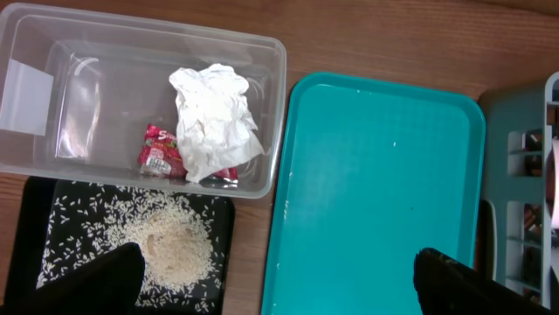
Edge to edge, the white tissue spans 10 centimetres.
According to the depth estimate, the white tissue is 38 centimetres from the camera.
